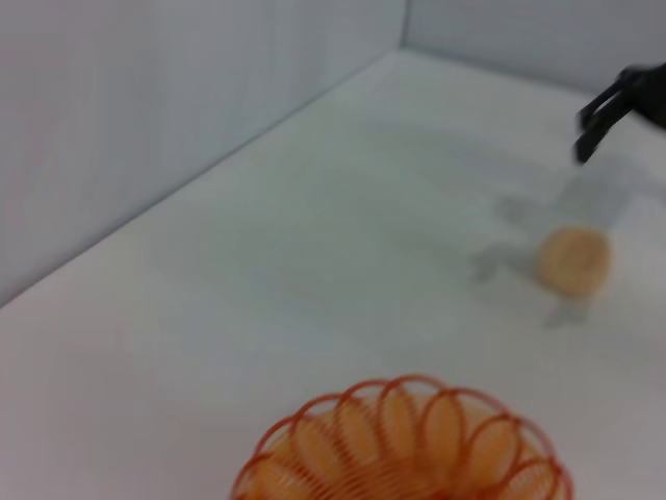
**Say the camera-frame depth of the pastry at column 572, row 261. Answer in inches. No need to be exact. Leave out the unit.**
21

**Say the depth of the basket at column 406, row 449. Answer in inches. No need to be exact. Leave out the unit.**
15

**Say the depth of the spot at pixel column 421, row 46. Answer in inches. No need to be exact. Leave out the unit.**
38

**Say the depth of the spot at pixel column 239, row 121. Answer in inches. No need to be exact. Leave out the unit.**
27

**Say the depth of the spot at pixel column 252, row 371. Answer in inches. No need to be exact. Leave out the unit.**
18

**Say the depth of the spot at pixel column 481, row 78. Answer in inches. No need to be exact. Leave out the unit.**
37

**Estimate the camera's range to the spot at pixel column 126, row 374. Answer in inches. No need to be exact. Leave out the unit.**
17

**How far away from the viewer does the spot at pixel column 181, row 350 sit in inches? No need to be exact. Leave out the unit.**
18

